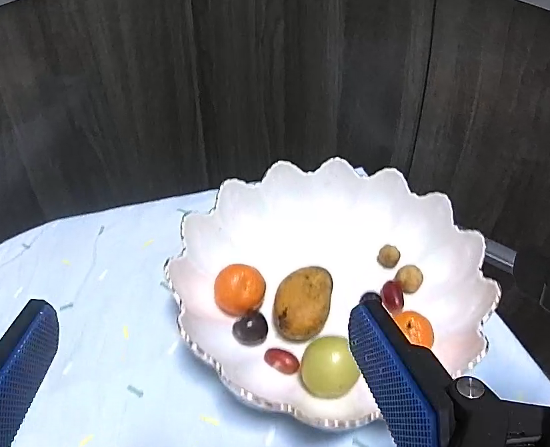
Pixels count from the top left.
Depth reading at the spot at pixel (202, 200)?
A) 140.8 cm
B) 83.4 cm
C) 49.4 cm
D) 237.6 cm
C
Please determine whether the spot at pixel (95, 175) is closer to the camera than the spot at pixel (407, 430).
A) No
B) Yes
A
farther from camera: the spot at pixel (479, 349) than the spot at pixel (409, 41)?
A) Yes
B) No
B
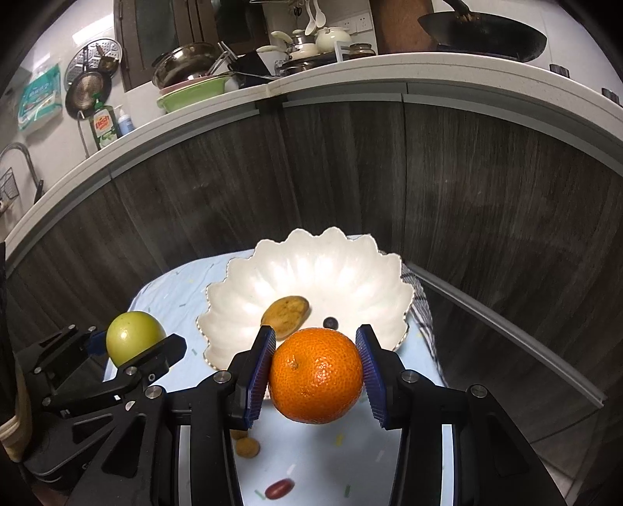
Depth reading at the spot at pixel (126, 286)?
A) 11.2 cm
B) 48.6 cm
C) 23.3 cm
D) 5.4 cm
B
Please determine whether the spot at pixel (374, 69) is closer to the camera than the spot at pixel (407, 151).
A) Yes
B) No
A
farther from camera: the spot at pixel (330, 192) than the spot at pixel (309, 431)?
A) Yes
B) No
A
